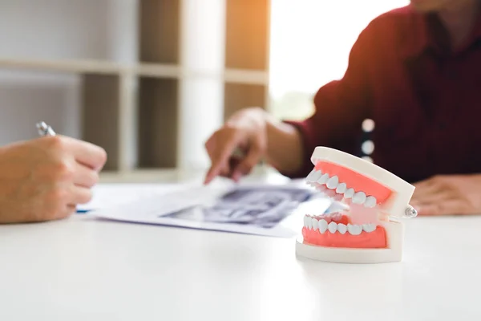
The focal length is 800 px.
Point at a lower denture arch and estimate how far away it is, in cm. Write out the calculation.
Position in the image: (343, 235)
Edges: (302, 228), (386, 241)
Span in pixels = √((386 - 302)² + (241 - 228)²) = 85 px
Physical span ≈ 6.3 cm
Distance = focal length × physical span / span in pixels = 800 × 6.3 / 85 = 59.3 cm
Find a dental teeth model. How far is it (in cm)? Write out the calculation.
Position in the image: (360, 213)
Edges: (345, 153), (365, 262)
Span in pixels = √((365 - 345)² + (262 - 153)²) = 111 px
Physical span ≈ 8.2 cm
Distance = focal length × physical span / span in pixels = 800 × 8.2 / 111 = 59.1 cm
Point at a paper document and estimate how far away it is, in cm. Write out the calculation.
Position in the image: (223, 209)
Edges: (91, 213), (329, 206)
Span in pixels = √((329 - 91)² + (213 - 206)²) = 238 px
Physical span ≈ 22.9 cm
Distance = focal length × physical span / span in pixels = 800 × 22.9 / 238 = 77.0 cm
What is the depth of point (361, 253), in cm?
58.8
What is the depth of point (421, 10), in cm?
101.7
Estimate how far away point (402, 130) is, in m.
1.07
